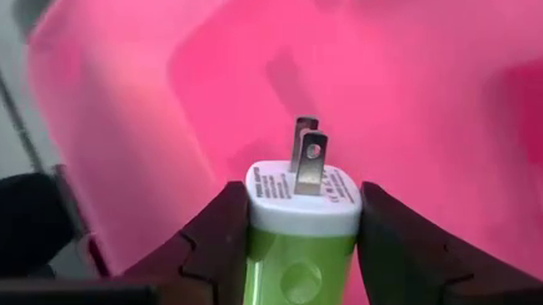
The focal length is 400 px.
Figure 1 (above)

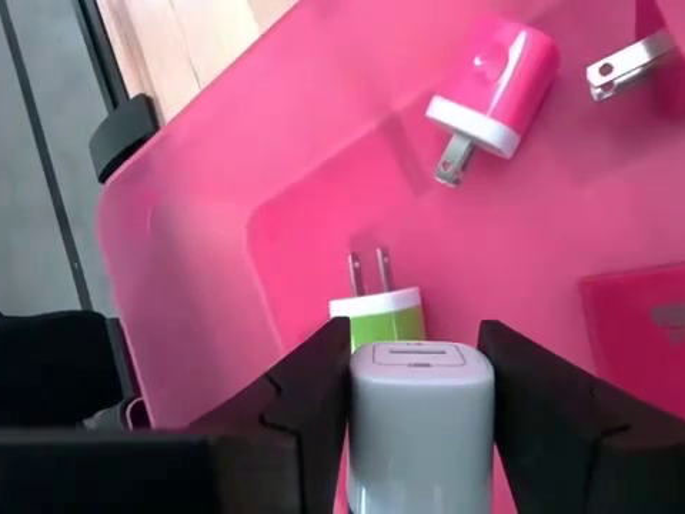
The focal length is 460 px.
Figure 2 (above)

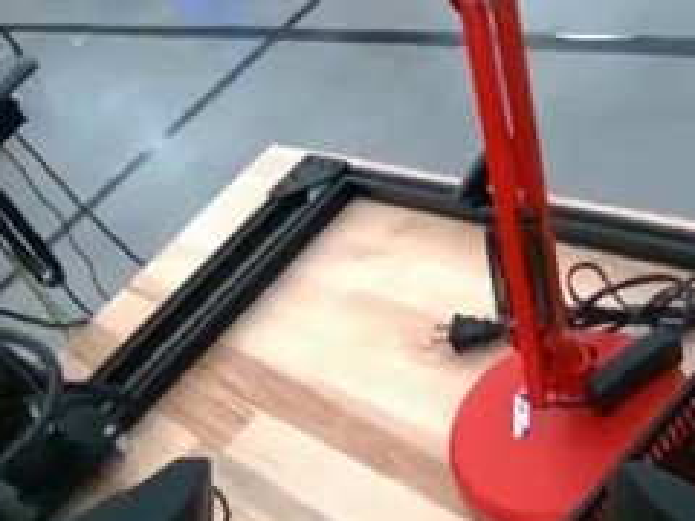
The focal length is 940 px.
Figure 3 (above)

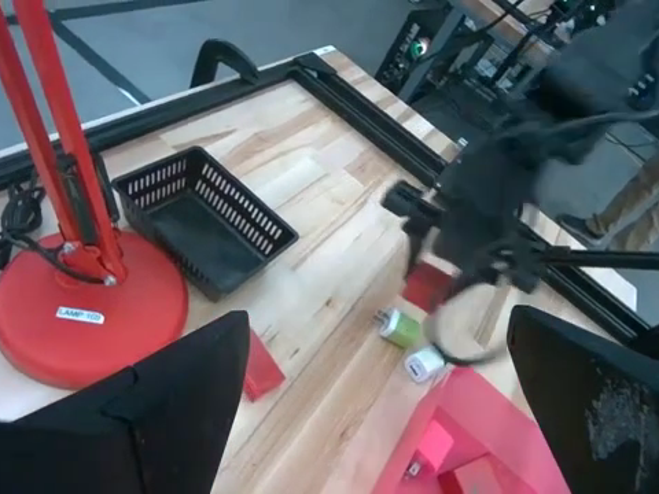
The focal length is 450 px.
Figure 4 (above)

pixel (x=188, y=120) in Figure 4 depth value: 0.593 m.
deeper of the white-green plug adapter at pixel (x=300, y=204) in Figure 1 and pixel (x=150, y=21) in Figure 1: Pixel (x=150, y=21) in Figure 1.
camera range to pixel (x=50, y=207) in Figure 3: 3.443 m.
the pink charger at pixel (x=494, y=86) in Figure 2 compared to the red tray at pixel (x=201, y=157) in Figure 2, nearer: The pink charger.
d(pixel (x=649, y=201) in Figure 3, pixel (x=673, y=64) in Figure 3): 0.518 m.
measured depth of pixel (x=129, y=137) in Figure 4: 0.527 m.
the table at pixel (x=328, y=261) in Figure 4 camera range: 0.545 m.
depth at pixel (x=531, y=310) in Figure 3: 0.500 m.
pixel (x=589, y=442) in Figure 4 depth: 0.076 m.
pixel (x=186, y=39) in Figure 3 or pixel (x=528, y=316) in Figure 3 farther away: Pixel (x=186, y=39) in Figure 3.
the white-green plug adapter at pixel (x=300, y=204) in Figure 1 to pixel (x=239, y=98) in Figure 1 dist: 0.110 m.
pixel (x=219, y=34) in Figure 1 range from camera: 0.193 m.
